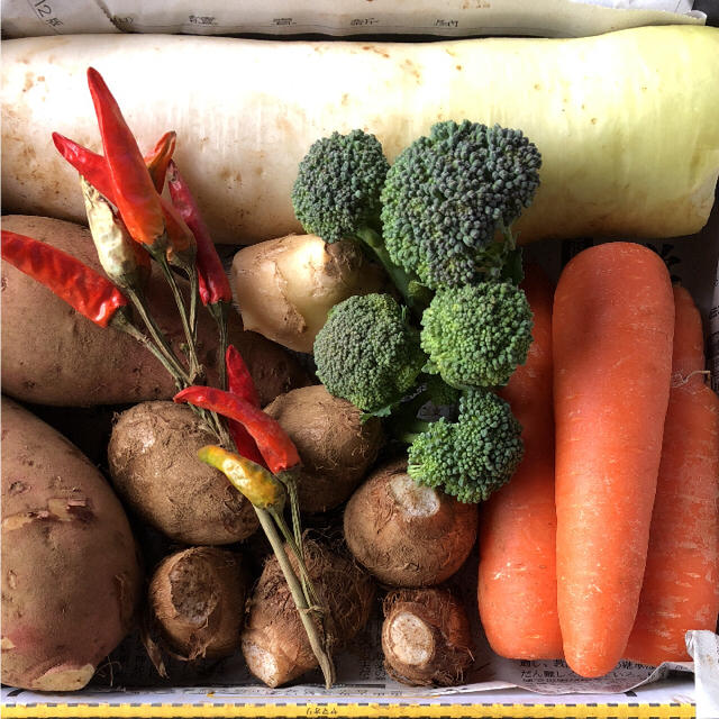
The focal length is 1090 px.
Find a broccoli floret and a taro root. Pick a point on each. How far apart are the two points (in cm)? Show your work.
Broccoli floret: at (457, 201), depth: about 40.9 cm
Taro root: at (175, 476), depth: about 44.1 cm
Gap in the image plane: about 15.5 cm
Depth gap = 44.1 - 40.9 = 3.2 cm
Total distance = sqrt(gap in the image plane^2 + depth gap^2) = sqrt(15.5^2 + 3.2^2) = 15.8 cm
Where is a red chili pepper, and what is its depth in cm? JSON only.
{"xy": [126, 169], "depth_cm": 41.9}
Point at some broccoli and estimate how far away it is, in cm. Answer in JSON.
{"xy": [348, 199], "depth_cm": 42.8}
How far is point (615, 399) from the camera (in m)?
0.441
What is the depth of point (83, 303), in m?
0.434
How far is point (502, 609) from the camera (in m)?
0.452
